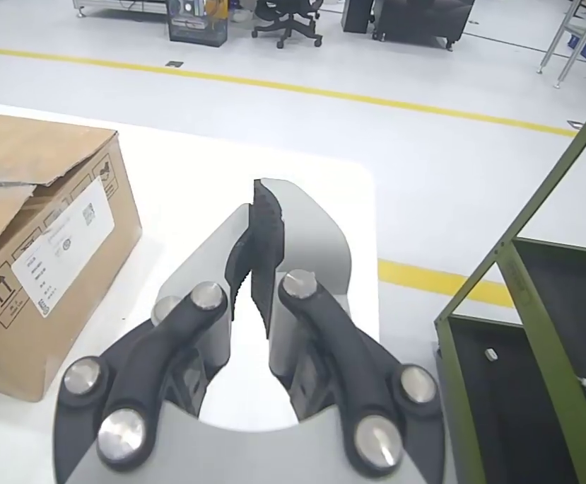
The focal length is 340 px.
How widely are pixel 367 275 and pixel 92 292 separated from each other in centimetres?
34.1

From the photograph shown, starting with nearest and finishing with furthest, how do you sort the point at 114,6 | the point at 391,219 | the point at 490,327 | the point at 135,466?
the point at 135,466
the point at 490,327
the point at 391,219
the point at 114,6

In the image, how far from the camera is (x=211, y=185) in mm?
554

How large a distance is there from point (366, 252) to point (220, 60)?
249.4cm

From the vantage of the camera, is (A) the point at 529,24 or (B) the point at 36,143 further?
(A) the point at 529,24

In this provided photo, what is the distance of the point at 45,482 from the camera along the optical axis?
27.7 cm

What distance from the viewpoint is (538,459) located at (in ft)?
2.688

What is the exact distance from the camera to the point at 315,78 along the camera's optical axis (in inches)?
93.68

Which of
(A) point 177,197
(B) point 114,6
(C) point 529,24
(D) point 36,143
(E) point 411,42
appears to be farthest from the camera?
(C) point 529,24

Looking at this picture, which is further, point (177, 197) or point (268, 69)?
point (268, 69)

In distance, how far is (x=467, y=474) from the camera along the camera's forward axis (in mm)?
784

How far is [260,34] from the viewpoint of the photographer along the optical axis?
294.6 cm

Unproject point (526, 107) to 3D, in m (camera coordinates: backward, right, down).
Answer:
(-2.463, 1.691, -0.963)

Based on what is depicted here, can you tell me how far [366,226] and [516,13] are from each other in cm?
631.1

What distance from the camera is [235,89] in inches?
83.81

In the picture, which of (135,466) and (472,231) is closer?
(135,466)

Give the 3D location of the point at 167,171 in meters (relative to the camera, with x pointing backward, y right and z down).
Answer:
(-0.566, -0.223, -0.120)

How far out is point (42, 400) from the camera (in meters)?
0.319

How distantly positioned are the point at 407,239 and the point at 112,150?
1.235m

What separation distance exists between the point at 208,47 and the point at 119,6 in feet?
3.670

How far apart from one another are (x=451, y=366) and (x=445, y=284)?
391mm

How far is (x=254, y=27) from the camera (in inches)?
120.57

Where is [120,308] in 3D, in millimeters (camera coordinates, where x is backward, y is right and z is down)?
(-392, -207, 81)
